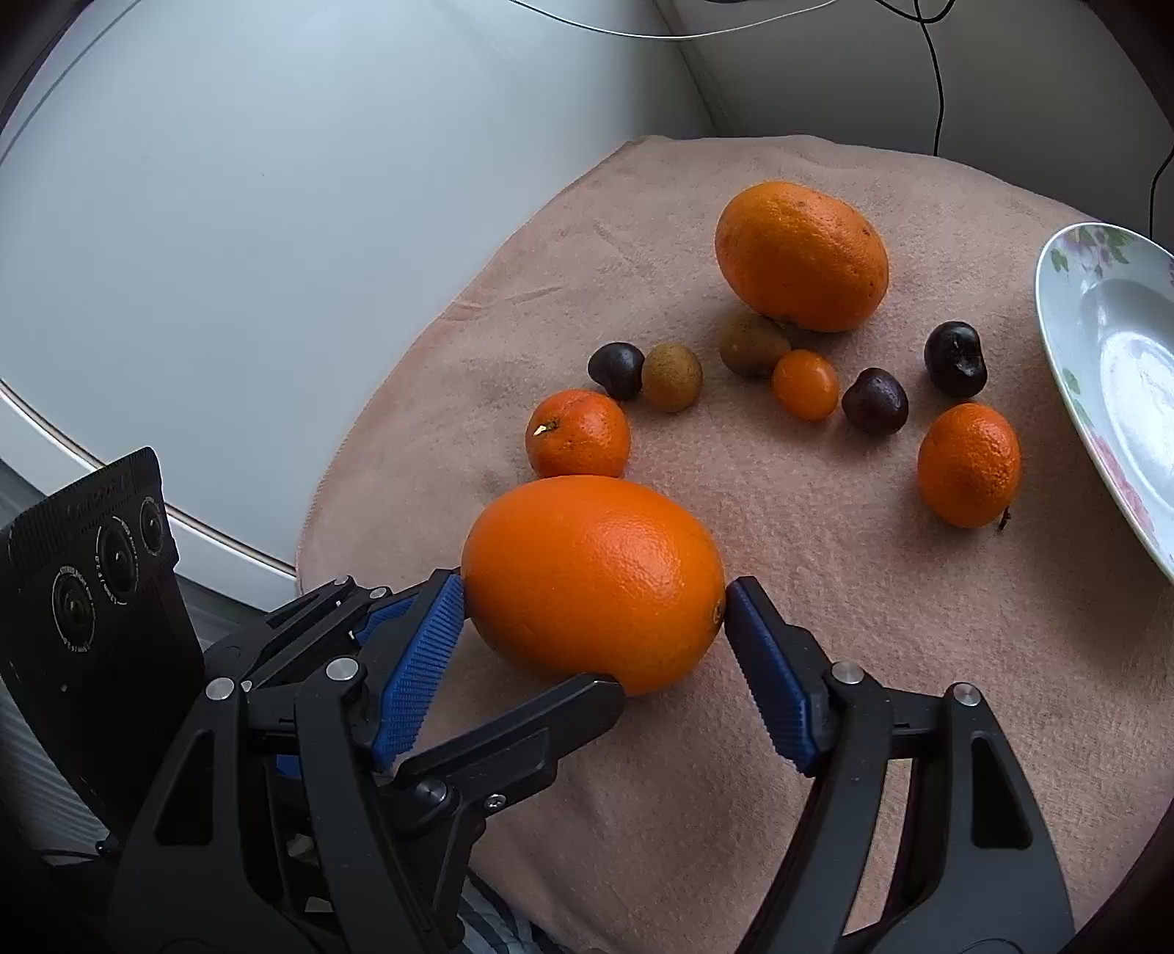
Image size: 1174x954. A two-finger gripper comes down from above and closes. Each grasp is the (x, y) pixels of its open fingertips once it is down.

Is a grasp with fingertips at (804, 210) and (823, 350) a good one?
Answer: Yes

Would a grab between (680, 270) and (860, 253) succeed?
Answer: No

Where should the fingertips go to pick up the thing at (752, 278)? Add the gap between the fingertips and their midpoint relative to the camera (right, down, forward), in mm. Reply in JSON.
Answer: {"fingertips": [[707, 295], [891, 236]], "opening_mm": 86, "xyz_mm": [85, -80, 152]}

